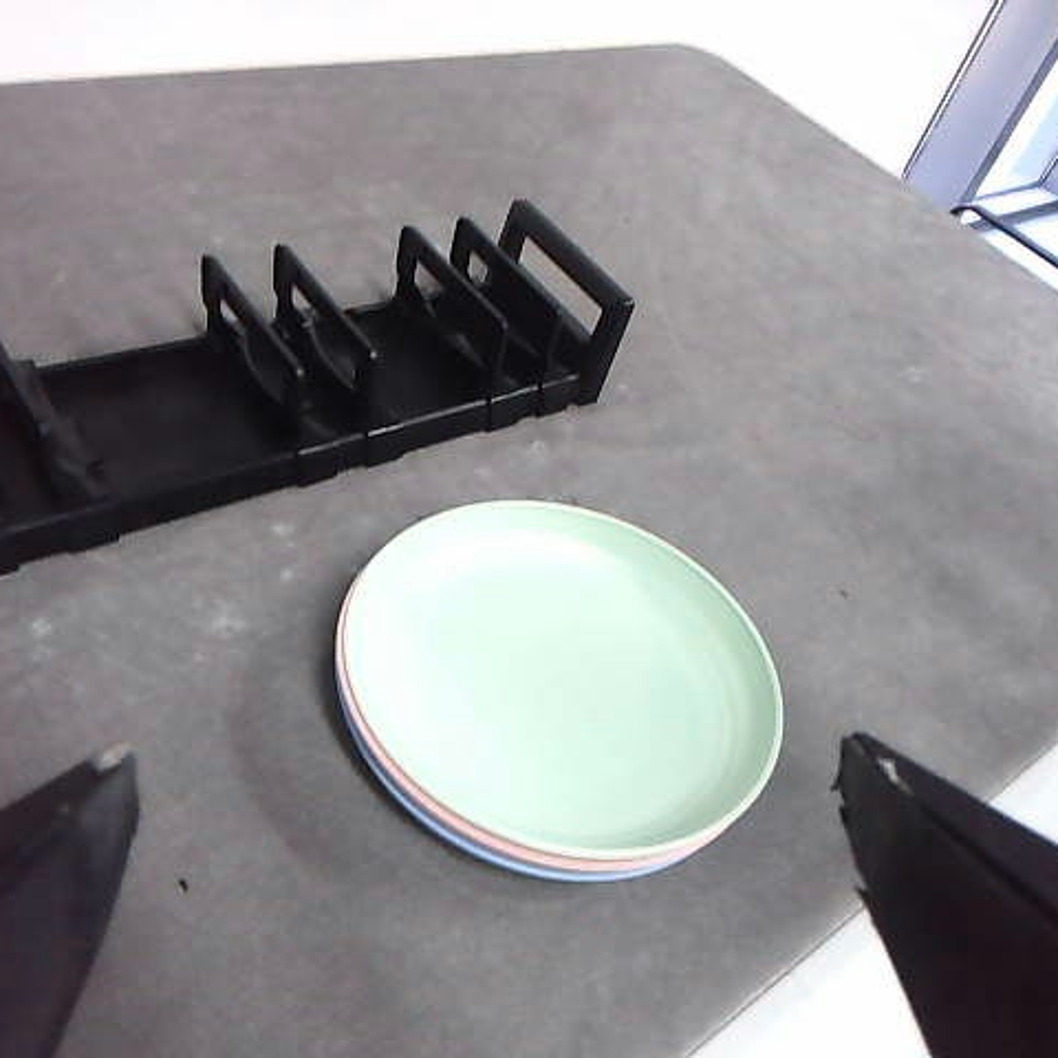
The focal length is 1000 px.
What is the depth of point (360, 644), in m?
0.453
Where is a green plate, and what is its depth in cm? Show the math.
Location: (560, 673)
Endpoints: (343, 607), (769, 777)
Size in pixels = √((769 - 343)² + (777 - 607)²) = 459 px
Real size ≈ 20.3 cm
Distance = focal length × real size / size in pixels = 1000 × 20.3 / 459 = 44.2 cm
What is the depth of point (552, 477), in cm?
59.6
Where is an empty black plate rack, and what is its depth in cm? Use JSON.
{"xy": [212, 386], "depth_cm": 56.8}
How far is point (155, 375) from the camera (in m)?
0.562
